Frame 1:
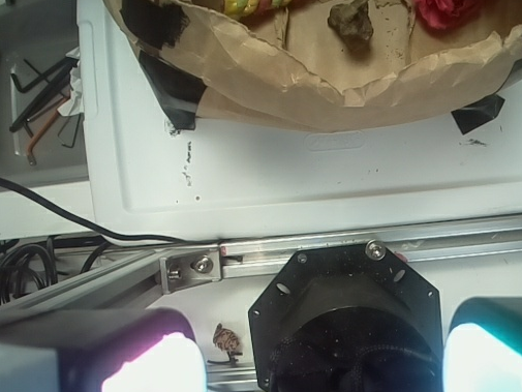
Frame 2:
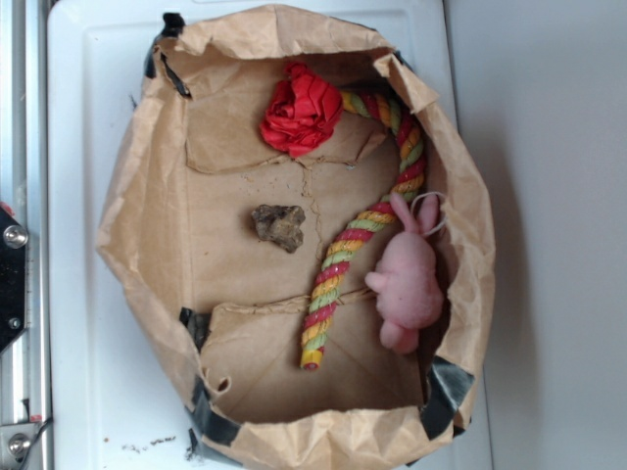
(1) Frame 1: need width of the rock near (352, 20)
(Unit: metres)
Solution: 0.031
